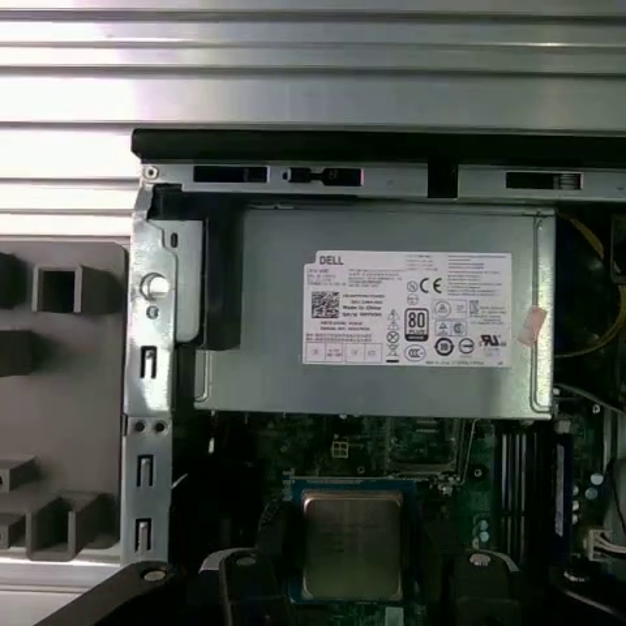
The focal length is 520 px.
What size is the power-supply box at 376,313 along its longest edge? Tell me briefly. 0.115 metres.
